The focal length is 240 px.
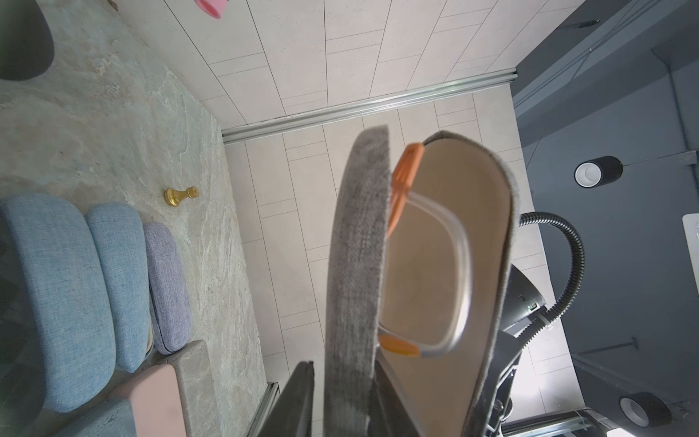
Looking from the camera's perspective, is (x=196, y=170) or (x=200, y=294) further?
(x=196, y=170)

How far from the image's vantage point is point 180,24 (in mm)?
408

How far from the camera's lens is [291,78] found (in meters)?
0.584

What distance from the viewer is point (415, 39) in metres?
0.550

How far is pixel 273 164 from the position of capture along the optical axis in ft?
2.485

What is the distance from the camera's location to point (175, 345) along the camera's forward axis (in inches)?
11.58

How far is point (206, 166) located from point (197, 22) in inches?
9.37

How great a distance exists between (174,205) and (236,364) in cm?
31.2

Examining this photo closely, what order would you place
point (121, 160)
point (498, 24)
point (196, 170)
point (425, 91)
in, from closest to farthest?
point (121, 160), point (196, 170), point (498, 24), point (425, 91)

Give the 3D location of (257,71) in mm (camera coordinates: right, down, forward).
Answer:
(-183, -328, 540)

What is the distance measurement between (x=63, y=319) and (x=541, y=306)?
16.57 inches

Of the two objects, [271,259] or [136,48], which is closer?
[136,48]

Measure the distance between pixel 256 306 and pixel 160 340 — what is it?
472mm

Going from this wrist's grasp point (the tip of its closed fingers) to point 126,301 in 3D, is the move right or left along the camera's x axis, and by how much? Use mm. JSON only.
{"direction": "left", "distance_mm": 202}

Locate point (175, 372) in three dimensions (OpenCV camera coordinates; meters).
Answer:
(-0.191, 0.156, 0.284)

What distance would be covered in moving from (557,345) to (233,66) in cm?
112.1

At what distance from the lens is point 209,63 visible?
49.4 centimetres

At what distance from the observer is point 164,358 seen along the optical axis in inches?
11.58

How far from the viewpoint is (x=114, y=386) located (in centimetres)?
23.6

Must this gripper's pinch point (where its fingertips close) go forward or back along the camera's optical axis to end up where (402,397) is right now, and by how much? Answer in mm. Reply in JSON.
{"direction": "back", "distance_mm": 27}

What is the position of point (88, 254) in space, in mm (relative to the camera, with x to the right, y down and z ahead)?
(-211, 19, 205)

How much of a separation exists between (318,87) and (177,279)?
1.788 feet

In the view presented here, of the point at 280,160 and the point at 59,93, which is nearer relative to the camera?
the point at 59,93

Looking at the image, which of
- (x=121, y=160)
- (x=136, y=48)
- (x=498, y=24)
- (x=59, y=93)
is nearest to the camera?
(x=59, y=93)

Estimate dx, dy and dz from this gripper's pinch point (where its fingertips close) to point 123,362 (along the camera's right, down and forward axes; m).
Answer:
(-0.203, 0.066, 0.133)

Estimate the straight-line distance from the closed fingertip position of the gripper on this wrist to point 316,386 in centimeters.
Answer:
74.6

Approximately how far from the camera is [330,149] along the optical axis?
0.763 meters
